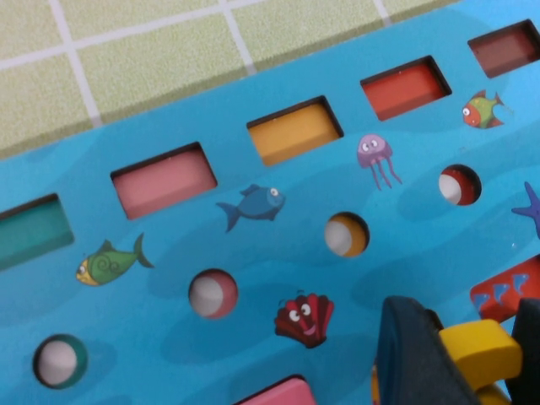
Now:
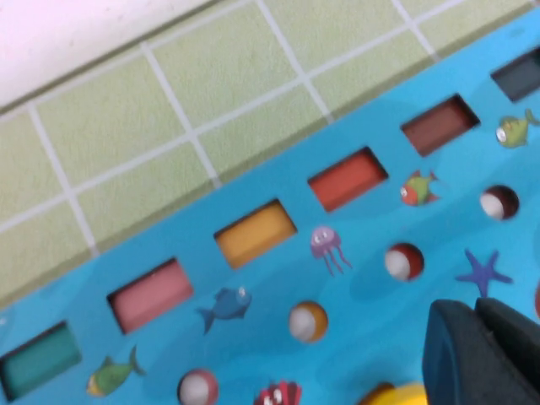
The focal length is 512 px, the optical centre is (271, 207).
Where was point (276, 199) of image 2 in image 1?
[322, 97]
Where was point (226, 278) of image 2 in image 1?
[257, 173]
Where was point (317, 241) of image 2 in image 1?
[365, 149]
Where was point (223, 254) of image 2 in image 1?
[256, 148]
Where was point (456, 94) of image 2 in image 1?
[528, 21]
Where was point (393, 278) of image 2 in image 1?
[446, 201]
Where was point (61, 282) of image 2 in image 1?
[53, 146]
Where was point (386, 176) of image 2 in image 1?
[449, 92]
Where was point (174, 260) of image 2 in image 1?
[197, 146]
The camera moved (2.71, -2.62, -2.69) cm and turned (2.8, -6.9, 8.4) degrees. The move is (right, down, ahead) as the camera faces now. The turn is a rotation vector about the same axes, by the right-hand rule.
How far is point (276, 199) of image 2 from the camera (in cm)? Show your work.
Same point in image 1: (322, 97)
Lens distortion: small
Without the rotation = (322, 97) rotated by (-2.8, 6.9, -8.4) degrees = (369, 110)
Parallax in x = 369 − 276 = 93 px
Pixels from centre = 369 − 271 = 98 px
Depth = (focal length × move right − pixels from centre × move ahead) ÷ parallax = (512 × 2.71 − 98 × (-2.69)) ÷ 93 = (1387.52 − (-263.62)) ÷ 93 = 1651.14 ÷ 93 = 17.8 cm
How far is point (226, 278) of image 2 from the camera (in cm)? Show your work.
Same point in image 1: (257, 173)
Lens distortion: small
Without the rotation = (257, 173) rotated by (-2.8, 6.9, -8.4) degrees = (316, 196)
Parallax in x = 316 − 226 = 90 px
Pixels from centre = 316 − 271 = 45 px
Depth = (focal length × move right − pixels from centre × move ahead) ÷ parallax = (512 × 2.71 − 45 × (-2.69)) ÷ 90 = (1387.52 − (-121.05)) ÷ 90 = 1508.57 ÷ 90 = 16.8 cm
